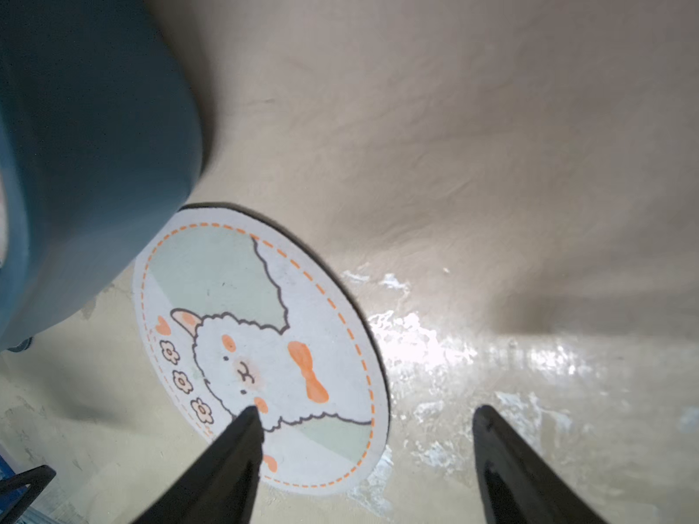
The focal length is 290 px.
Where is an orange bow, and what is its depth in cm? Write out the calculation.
Position in the image: (316, 391)
Opposite edges: (295, 341), (321, 403)
Apparent size = √((321 − 295)² + (403 − 341)²) = 67 px
Actual size ≈ 3.7 cm
Distance from the camera = focal length × actual size / apparent size = 290 × 3.7 / 67 = 16.0 cm
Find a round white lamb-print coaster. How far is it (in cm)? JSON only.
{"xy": [255, 335], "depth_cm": 16.9}
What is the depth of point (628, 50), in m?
0.078
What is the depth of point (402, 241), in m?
0.119
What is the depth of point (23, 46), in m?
0.073
